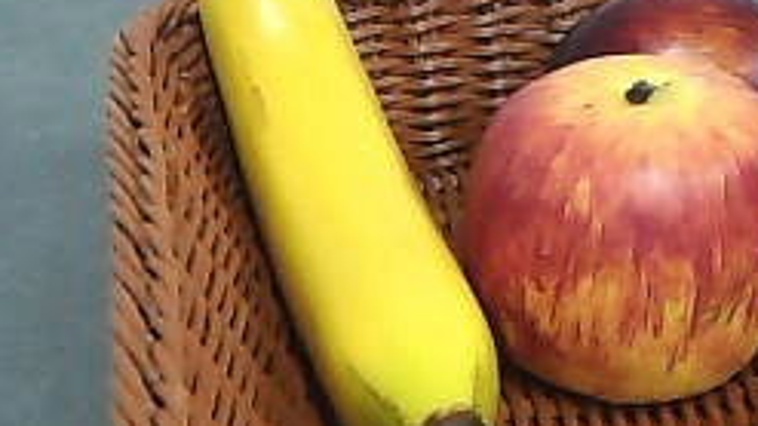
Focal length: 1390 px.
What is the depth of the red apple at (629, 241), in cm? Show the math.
Real size: about 7.5 cm
Edges: (629, 56), (629, 399)
Size in the image = 399 - 56 = 343 px
Depth = focal length * real size / size in the image = 1390 * 7.5 / 343 = 30.4 cm
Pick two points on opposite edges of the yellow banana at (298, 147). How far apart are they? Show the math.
Real size: about 3.8 cm
Edges: (242, 174), (381, 109)
Size in the image = sqrt((381 - 242)^2 + (174 - 109)^2) = 153 px
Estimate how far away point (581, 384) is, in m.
0.307
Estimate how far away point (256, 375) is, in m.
0.303
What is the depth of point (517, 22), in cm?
40.1
